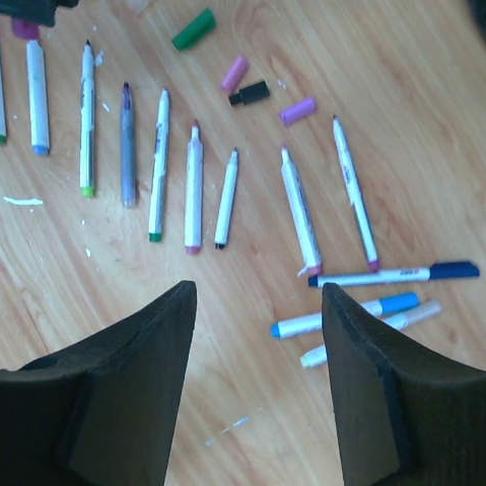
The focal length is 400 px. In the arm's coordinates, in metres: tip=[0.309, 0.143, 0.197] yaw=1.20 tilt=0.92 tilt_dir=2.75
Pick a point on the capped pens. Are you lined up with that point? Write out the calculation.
Capped pens: at (390, 274)
Spot straight below the gripper: (263, 276)
Gap right in the image ≈ 0.104 m
Gap up in the image ≈ 0.002 m
Image right, in the arm's axes = (cos(yaw), sin(yaw)) = (cos(1.20), sin(1.20)) = (0.362, 0.932)
Image up, in the arm's axes = (-sin(yaw), cos(yaw)) = (-0.932, 0.362)
Move = gap right * image right + gap up * image up = 0.104 * (0.362, 0.932) + 0.002 * (-0.932, 0.362) = (0.036, 0.098) m
Target = tip + move = (0.309, 0.143) + (0.036, 0.098) = (0.345, 0.241) m
Distance to move = sqrt(0.036^2 + 0.098^2) = 0.104 m
Lined up (within 0.02 m)? 0.104 >= 0.02, so no
